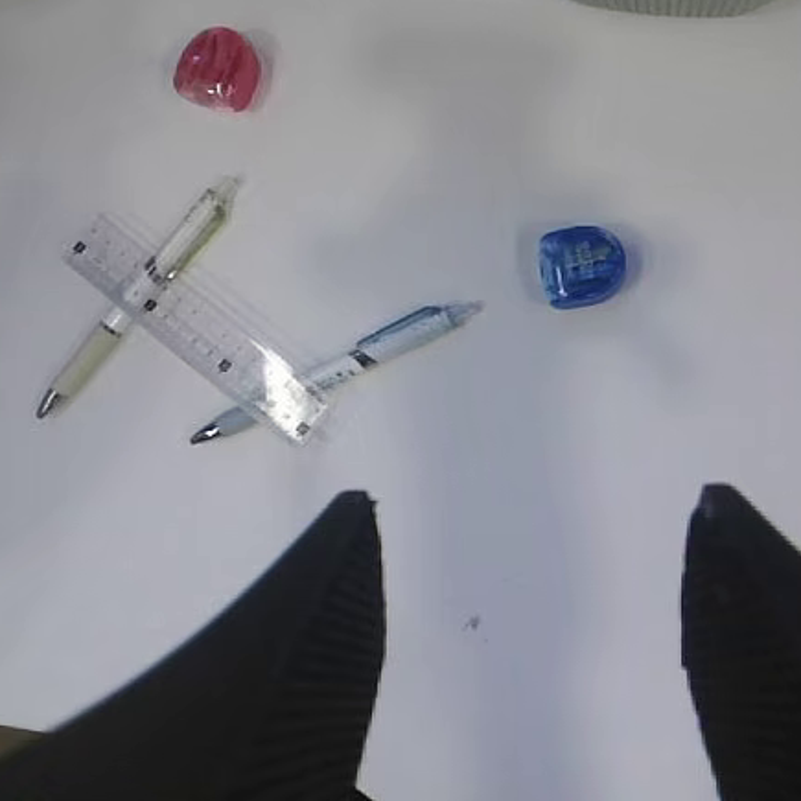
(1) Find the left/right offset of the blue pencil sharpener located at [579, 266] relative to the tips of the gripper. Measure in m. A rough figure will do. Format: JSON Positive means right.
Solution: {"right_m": 0.03}
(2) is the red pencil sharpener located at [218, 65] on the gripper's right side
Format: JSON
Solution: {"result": false}
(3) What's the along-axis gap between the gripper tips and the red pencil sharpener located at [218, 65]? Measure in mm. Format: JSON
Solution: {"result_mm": 378}
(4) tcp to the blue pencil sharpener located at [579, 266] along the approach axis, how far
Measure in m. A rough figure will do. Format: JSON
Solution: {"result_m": 0.29}
